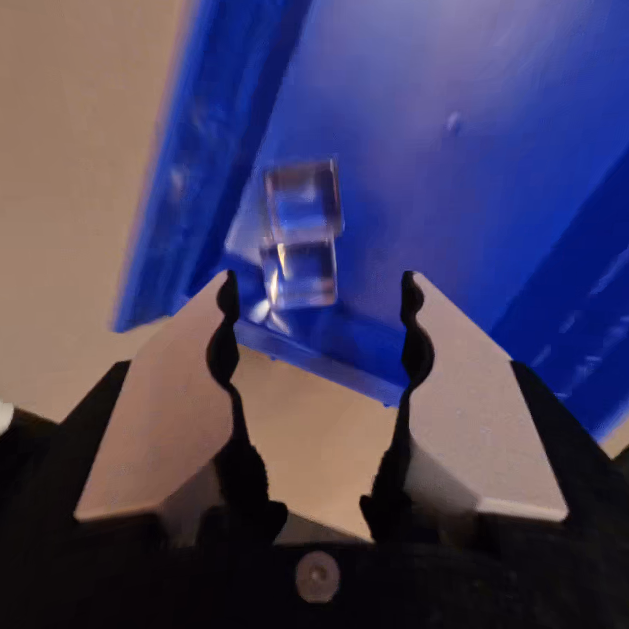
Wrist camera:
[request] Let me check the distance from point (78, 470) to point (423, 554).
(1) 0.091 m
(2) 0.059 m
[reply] 2
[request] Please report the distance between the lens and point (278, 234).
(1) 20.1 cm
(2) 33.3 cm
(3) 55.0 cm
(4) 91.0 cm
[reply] 1
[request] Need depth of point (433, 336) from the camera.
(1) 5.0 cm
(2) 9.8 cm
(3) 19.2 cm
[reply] 2
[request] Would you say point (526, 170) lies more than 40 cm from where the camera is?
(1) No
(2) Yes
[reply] 1
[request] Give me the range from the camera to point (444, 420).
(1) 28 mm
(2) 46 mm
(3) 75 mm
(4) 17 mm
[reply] 3
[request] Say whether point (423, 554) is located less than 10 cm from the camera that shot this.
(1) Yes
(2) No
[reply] 1
